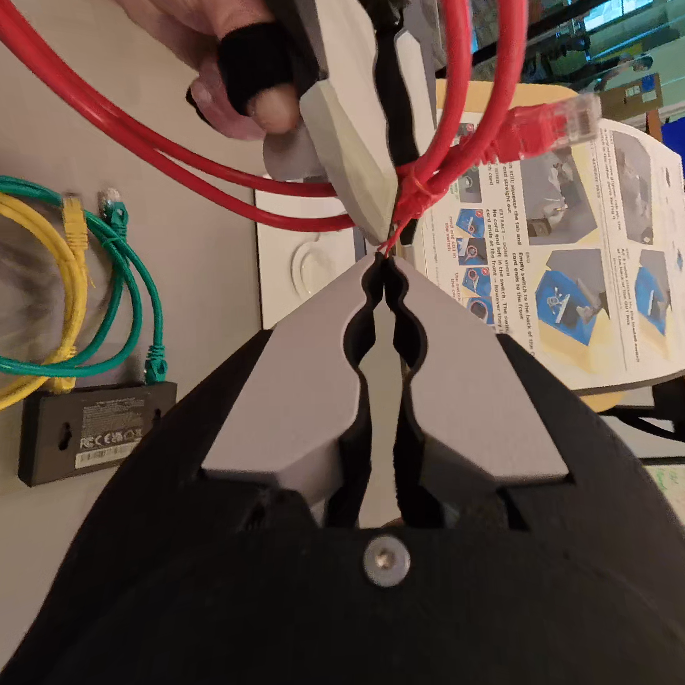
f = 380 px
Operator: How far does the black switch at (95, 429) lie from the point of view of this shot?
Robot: 28.2 cm
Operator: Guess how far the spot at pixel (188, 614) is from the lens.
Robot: 5.1 cm
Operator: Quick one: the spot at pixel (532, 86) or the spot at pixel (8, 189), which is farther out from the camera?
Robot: The spot at pixel (532, 86)
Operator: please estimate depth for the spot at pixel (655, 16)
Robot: 375.5 cm
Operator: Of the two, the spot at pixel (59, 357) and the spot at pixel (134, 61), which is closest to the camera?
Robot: The spot at pixel (59, 357)
